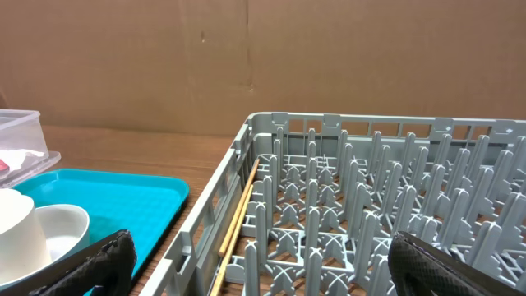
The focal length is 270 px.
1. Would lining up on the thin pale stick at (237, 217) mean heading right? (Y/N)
N.
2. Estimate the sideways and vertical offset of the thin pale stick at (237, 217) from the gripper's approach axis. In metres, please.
Left by 0.032 metres and down by 0.159 metres.
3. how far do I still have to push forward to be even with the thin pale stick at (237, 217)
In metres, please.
0.209 metres.
